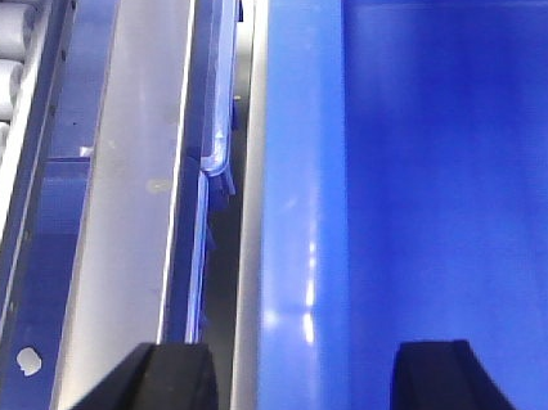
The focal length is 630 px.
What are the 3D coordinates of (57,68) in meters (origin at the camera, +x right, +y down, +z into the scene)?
(-0.124, -0.078, 0.372)

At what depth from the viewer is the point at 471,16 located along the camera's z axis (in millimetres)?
314

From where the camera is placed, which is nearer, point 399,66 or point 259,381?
point 259,381

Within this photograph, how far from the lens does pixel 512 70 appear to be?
0.298 meters

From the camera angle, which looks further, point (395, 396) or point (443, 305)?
point (443, 305)

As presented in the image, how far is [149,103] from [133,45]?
0.032 meters

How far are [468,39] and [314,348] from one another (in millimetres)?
230

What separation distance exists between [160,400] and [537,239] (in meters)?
0.220

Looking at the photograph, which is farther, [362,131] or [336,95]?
[362,131]

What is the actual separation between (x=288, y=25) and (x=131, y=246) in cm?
12.6

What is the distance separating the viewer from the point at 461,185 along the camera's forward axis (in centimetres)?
28.4

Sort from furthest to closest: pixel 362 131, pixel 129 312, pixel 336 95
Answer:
pixel 362 131 → pixel 129 312 → pixel 336 95

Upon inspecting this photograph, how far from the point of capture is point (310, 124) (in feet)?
0.497

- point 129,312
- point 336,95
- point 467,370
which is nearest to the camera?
point 467,370

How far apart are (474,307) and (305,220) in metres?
0.151

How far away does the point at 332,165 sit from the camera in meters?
0.147

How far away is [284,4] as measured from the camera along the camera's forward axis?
169 mm

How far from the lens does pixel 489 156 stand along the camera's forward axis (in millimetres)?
288

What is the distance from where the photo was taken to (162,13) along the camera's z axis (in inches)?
11.98

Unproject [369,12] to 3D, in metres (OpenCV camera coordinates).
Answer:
(0.048, -0.097, 0.319)

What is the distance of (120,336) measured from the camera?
24.1 centimetres

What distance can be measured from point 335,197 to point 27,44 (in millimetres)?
251

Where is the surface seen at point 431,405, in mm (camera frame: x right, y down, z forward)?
(23, 29, 93)
